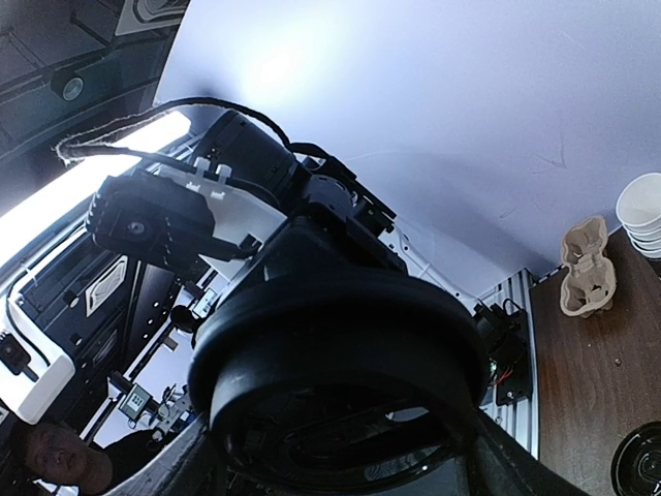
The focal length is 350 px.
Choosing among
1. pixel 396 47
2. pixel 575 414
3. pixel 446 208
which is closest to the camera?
pixel 575 414

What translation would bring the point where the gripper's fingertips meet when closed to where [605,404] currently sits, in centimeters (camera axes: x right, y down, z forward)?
(36.2, 16.0, 24.9)

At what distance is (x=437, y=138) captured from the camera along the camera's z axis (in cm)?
61.4

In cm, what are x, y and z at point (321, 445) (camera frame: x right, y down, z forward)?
(-0.4, 5.0, 7.8)

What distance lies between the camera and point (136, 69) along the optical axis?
228.3 cm

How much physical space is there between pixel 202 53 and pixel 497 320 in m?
0.790

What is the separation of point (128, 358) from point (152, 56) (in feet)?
12.495

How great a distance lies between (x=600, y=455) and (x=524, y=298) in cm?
38.7

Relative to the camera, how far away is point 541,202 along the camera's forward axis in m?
0.601

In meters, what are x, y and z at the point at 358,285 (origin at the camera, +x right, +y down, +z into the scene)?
(0.004, 0.008, 0.068)

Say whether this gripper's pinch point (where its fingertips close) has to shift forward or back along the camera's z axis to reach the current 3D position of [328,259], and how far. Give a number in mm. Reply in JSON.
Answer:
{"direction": "forward", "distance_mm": 45}

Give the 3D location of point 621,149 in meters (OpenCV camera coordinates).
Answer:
(0.523, -0.176, 0.478)

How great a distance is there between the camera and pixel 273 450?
0.077 m

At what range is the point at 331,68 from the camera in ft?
1.975

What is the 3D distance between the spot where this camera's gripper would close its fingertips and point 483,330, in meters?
0.484

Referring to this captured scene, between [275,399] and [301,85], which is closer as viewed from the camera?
[275,399]

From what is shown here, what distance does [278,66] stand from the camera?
631mm

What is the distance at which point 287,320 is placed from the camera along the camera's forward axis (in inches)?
2.75

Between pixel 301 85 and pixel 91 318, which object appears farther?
pixel 91 318

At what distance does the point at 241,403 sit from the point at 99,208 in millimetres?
110

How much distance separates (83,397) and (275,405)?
4.967 metres

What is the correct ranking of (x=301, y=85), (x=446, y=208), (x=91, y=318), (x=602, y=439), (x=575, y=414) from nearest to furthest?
(x=602, y=439) < (x=575, y=414) < (x=301, y=85) < (x=446, y=208) < (x=91, y=318)

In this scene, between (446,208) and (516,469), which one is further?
(446,208)

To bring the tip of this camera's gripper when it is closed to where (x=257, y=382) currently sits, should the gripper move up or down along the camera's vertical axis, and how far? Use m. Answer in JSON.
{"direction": "up", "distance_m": 0.029}

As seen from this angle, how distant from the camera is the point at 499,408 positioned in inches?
20.01

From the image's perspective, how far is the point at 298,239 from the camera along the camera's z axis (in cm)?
14.1
